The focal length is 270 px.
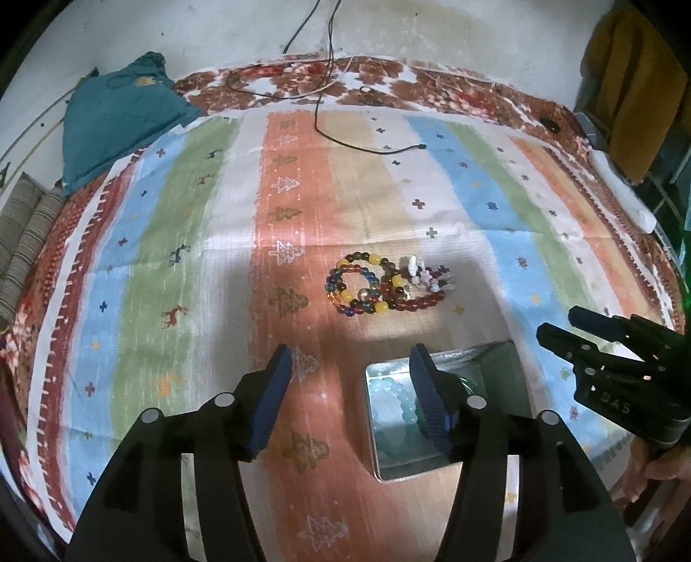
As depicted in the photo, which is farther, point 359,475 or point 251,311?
point 251,311

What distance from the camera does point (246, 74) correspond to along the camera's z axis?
581mm

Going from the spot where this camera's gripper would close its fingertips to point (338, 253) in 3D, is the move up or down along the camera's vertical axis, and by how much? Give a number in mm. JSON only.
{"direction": "up", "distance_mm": 72}

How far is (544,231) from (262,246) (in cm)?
46.8

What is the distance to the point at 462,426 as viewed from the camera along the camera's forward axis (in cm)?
6.9

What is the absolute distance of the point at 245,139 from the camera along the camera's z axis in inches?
16.81

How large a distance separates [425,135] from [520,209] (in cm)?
25.3

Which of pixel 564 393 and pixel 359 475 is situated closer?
pixel 359 475

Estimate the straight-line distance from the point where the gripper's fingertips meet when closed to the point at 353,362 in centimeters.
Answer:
12.3

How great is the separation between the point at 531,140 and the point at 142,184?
1056 mm

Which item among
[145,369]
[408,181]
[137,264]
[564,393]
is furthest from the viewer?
[408,181]

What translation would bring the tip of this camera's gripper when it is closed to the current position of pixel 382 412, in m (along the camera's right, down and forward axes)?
(0.030, 0.081, 0.091)

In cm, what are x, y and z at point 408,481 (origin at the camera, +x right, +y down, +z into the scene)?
(5.3, 17.7, 18.9)

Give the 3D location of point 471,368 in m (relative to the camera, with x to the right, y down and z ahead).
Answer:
(0.126, 0.086, 0.245)

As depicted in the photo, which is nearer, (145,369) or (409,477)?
(409,477)

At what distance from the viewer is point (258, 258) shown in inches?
11.59

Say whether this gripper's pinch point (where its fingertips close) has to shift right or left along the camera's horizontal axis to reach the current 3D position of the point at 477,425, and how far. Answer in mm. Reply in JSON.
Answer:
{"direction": "right", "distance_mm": 39}

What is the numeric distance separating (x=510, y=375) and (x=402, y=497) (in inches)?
5.83

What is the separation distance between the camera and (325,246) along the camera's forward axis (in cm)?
31.6

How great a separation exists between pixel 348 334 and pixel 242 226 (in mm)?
192

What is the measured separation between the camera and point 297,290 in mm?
280

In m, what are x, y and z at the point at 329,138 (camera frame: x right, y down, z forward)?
(-0.038, -0.273, 0.438)

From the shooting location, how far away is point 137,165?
14.59 inches

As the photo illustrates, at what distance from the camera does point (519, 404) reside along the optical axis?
0.180 meters

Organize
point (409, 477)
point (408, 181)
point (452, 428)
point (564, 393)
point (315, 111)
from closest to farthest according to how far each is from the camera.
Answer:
1. point (452, 428)
2. point (409, 477)
3. point (564, 393)
4. point (408, 181)
5. point (315, 111)

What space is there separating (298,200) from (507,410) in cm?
35.5

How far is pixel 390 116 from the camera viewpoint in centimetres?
52.7
